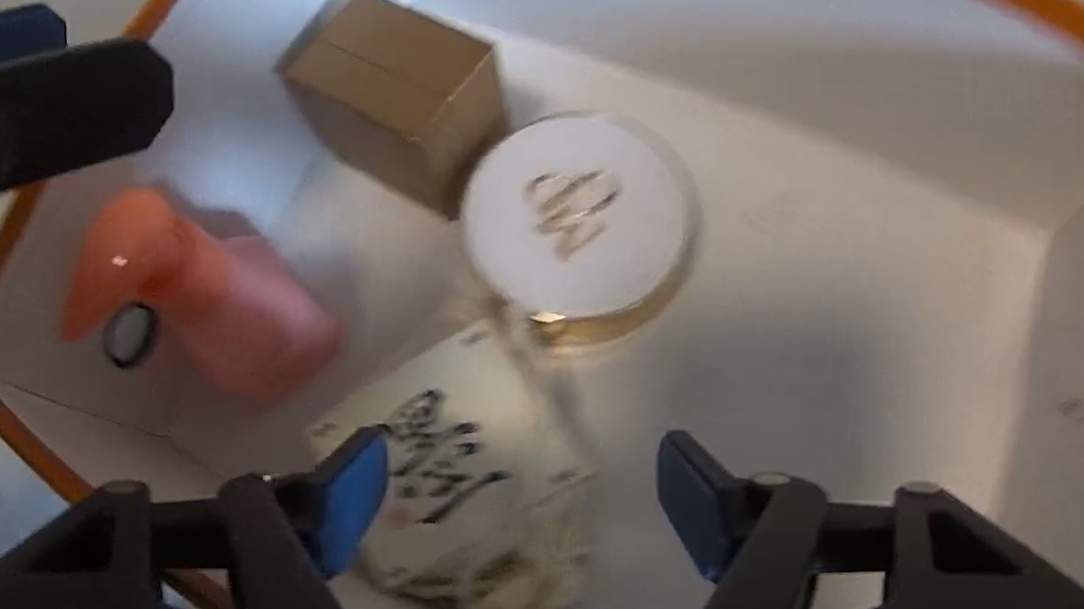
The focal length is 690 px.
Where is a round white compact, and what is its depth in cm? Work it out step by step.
Pixel: (580, 215)
Edge pixels: (489, 152), (674, 289)
Apparent span = sqrt((674 - 489)^2 + (289 - 152)^2) = 230 px
Actual span ≈ 7.7 cm
Distance = focal length * actual span / apparent span = 690 * 7.7 / 230 = 23.1 cm
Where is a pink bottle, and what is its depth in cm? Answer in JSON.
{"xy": [252, 331], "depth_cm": 20.3}
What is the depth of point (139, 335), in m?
0.205
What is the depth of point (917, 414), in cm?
21.5
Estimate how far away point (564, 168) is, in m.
0.229
